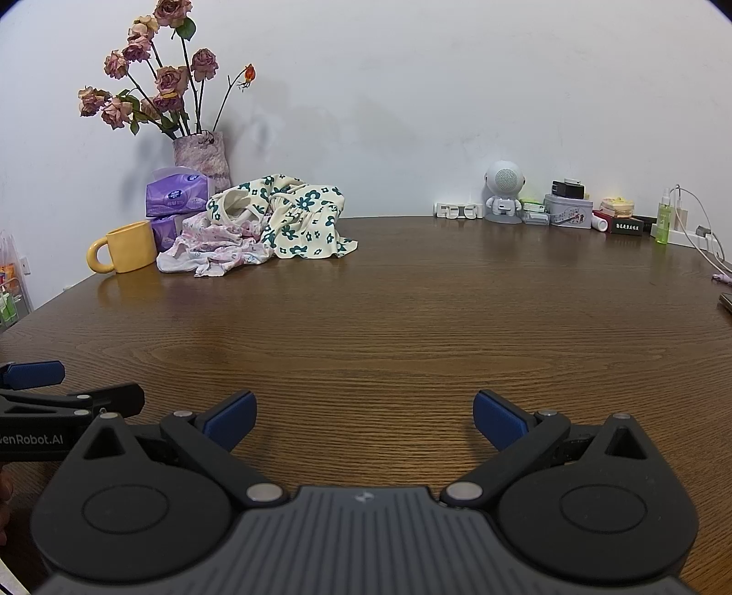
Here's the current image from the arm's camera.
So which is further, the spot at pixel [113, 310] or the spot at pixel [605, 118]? the spot at pixel [605, 118]
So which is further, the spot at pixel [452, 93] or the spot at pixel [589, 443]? the spot at pixel [452, 93]
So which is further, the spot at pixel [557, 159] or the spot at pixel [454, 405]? the spot at pixel [557, 159]
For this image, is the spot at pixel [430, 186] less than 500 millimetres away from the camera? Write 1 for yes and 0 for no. 0
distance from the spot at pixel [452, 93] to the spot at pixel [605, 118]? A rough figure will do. 387 millimetres
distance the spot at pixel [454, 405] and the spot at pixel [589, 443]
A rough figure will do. 113 millimetres
